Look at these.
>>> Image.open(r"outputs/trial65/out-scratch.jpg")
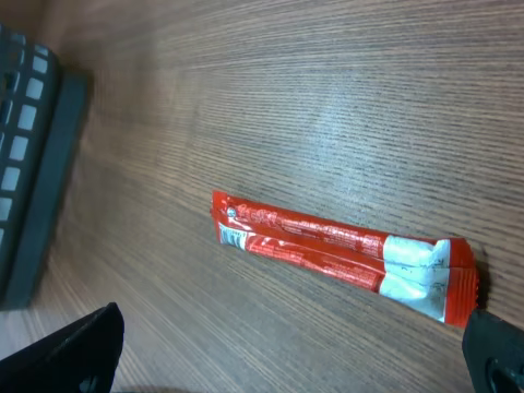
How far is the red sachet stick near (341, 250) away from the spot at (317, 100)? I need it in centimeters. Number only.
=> 8.8
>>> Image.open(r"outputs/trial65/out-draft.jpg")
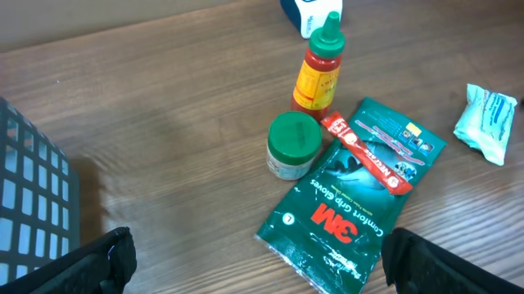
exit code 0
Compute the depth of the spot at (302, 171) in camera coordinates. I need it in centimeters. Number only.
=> 36.1
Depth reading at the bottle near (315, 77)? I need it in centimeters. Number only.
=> 33.9
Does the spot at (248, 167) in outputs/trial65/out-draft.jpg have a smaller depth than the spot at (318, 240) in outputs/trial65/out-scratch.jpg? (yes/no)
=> no
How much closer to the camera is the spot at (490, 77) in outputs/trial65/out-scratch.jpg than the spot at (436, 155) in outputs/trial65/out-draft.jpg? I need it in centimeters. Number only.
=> 26.5
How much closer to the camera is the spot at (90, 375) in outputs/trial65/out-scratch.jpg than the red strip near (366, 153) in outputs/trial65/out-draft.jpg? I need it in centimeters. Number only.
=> 30.2
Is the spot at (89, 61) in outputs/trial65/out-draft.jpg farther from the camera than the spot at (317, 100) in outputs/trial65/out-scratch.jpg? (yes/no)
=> yes
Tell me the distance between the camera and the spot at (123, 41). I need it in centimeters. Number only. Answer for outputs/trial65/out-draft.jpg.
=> 51.7
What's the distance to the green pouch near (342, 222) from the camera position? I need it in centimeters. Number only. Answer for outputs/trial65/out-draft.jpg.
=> 34.6
